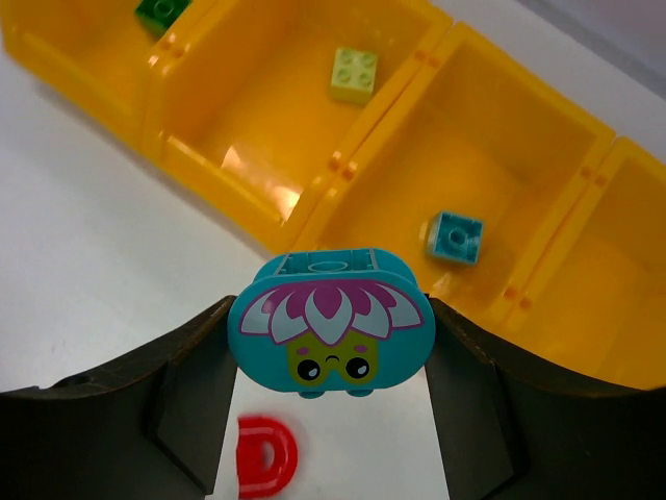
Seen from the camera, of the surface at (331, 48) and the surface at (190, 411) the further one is the surface at (331, 48).
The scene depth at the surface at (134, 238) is 29.2 centimetres.
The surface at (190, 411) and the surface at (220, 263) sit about 20.4 centimetres from each other.
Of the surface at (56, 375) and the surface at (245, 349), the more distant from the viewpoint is the surface at (56, 375).
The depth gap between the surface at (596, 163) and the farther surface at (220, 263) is 5.4 centimetres.
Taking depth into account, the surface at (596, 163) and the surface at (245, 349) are 23.1 centimetres apart.
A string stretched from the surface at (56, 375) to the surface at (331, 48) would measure 31.0 centimetres.
